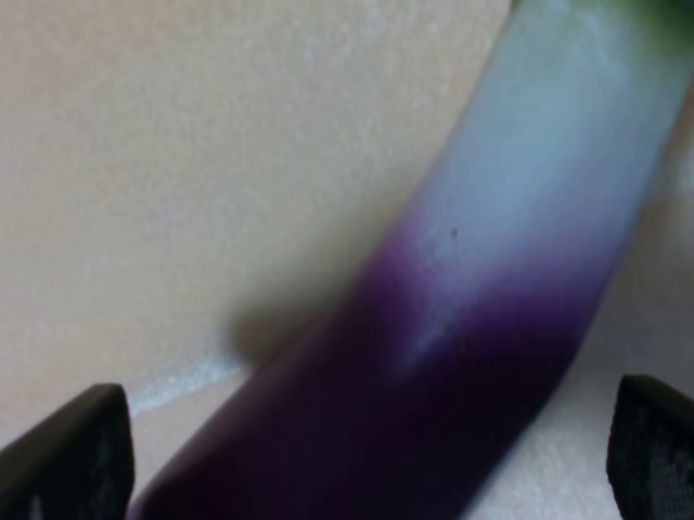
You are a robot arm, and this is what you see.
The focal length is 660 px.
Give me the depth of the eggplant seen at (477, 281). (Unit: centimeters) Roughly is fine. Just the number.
11
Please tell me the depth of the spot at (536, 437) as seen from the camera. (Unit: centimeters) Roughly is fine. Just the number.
15
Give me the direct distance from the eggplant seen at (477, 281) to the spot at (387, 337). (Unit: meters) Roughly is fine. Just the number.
0.02
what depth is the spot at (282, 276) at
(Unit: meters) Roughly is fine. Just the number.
0.15
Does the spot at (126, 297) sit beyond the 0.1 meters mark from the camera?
Yes
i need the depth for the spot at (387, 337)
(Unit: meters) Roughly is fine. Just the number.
0.11
